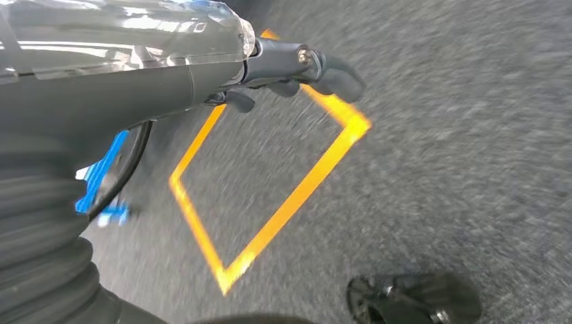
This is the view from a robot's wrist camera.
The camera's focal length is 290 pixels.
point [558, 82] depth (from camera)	19.7 centimetres
